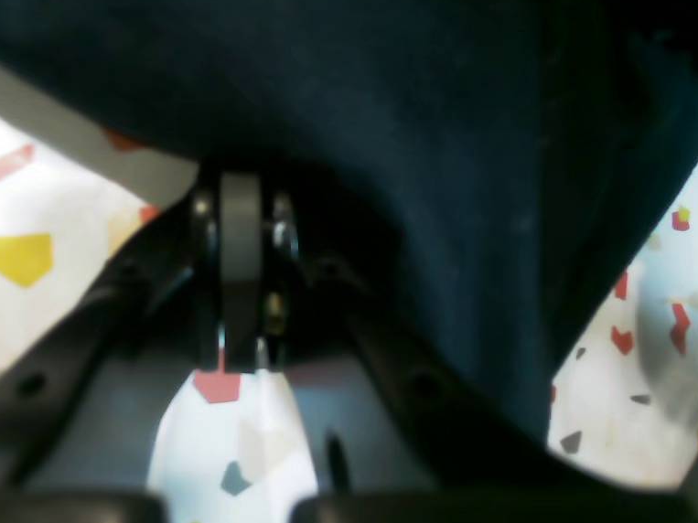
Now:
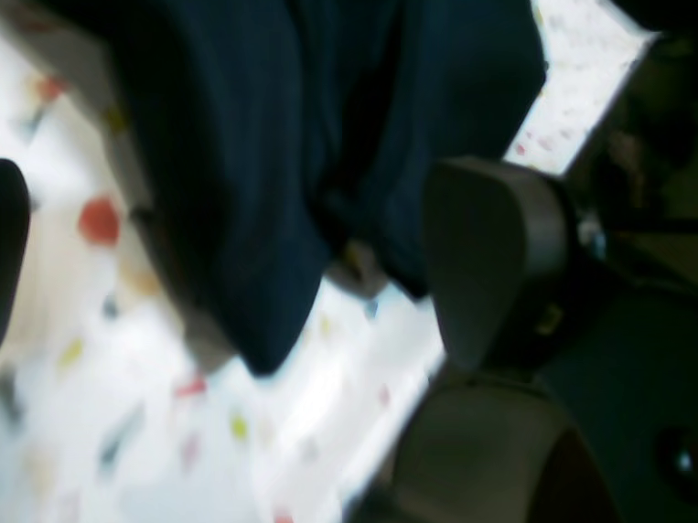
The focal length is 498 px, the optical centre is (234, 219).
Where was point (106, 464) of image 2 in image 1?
out of view
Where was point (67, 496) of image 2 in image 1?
out of view
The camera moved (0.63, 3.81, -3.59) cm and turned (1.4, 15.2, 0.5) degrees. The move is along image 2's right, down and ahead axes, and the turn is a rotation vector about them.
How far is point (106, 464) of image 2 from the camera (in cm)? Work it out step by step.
In image 1: out of view, so can't triangulate
Estimated depth ~ 13.9 cm
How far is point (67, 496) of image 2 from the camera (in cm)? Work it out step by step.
In image 1: out of view, so can't triangulate
Estimated depth ~ 13.2 cm
